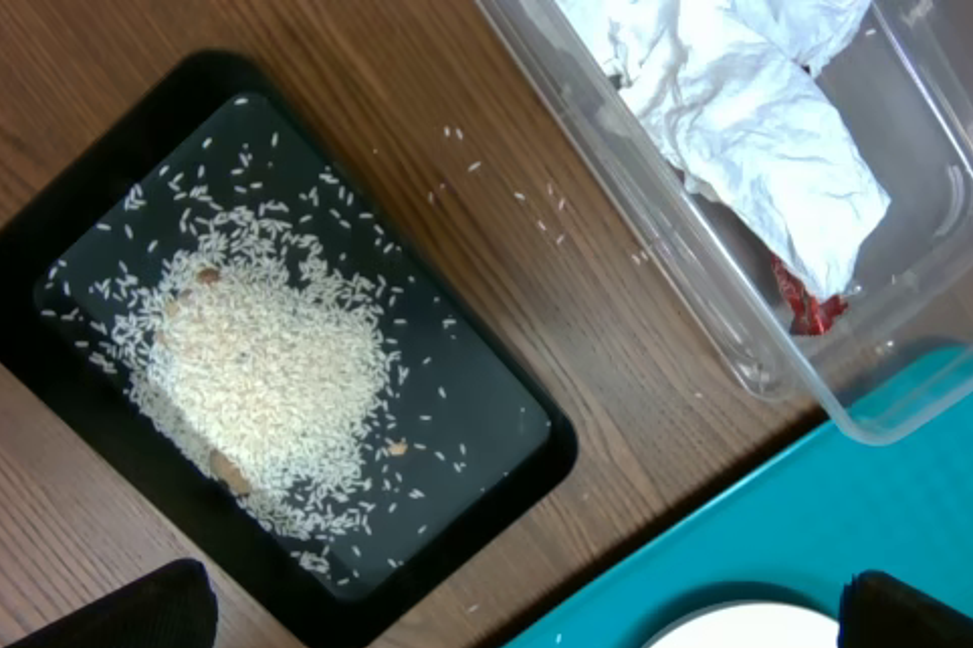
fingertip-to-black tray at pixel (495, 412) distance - 278 mm
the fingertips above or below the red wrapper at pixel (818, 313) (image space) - below
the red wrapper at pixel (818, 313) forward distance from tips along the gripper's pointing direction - 238 mm
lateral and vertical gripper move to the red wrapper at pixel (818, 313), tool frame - 144 mm right; 50 mm down
